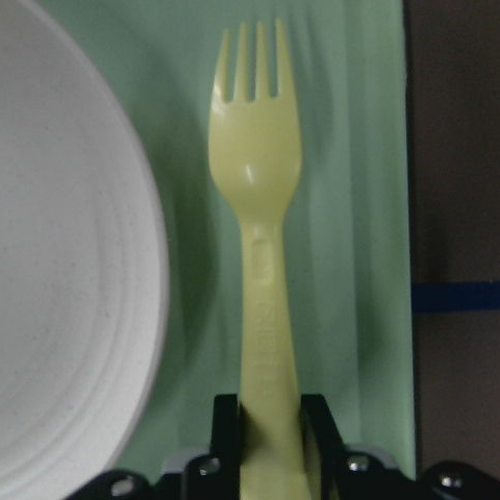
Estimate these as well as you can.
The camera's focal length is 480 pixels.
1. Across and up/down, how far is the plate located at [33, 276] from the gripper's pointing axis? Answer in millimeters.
Left: 79 millimeters, up: 49 millimeters.
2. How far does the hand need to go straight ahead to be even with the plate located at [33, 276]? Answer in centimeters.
About 0.6 centimeters.
